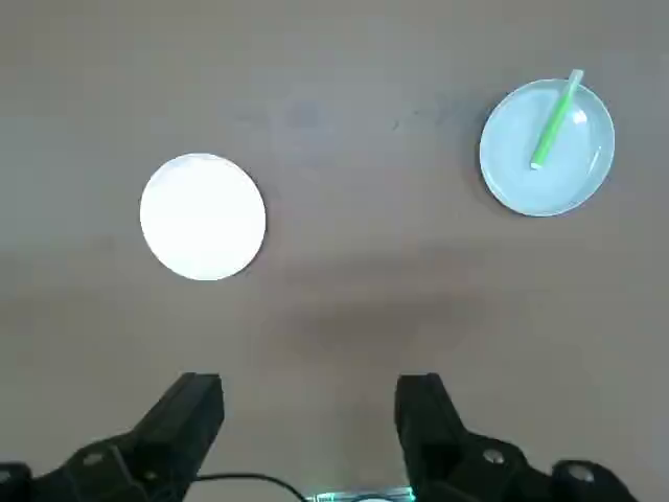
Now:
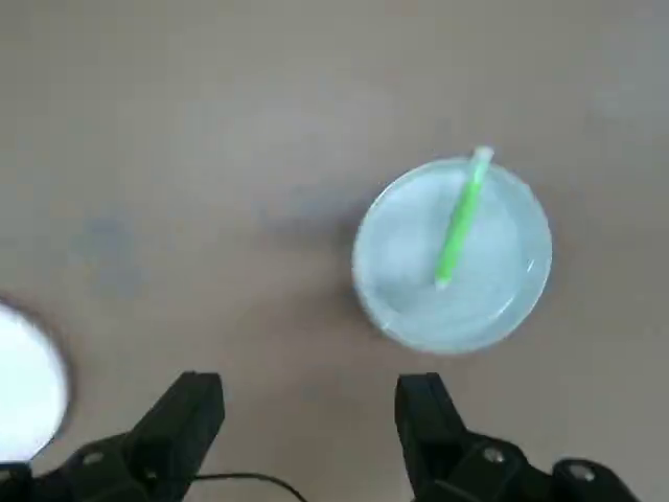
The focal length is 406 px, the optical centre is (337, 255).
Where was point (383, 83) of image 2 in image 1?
[511, 26]
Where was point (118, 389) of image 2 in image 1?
[298, 229]
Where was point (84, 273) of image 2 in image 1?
[288, 142]
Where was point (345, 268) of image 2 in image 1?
[469, 153]
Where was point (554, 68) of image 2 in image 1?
[629, 24]
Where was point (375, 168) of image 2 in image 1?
[499, 85]
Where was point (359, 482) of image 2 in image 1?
[457, 314]
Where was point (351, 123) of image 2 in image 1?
[487, 52]
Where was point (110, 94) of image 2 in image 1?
[327, 18]
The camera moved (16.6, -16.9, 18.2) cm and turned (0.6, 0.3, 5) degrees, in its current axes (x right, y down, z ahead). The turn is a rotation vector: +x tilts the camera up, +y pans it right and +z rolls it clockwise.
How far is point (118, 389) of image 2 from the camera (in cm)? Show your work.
Same point in image 1: (298, 229)
Lens distortion: small
Without the rotation = (298, 229) rotated by (-0.6, -0.3, -5) degrees = (294, 237)
Parallax in x = 294 − 118 = 176 px
Pixels from centre = 294 − 337 = -43 px
Depth = (focal length × move right − pixels from centre × move ahead) ÷ parallax = (406 × 16.6 − (-43) × 18.2) ÷ 176 = (6739.6 − (-782.6)) ÷ 176 = 7522.2 ÷ 176 = 42.7 cm
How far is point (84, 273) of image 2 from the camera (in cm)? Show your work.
Same point in image 1: (288, 142)
Lens distortion: small
Without the rotation = (288, 142) rotated by (-0.6, -0.3, -5) degrees = (277, 151)
Parallax in x = 277 − 84 = 193 px
Pixels from centre = 277 − 337 = -60 px
Depth = (focal length × move right − pixels from centre × move ahead) ÷ parallax = (406 × 16.6 − (-60) × 18.2) ÷ 193 = (6739.6 − (-1092)) ÷ 193 = 7831.6 ÷ 193 = 40.6 cm
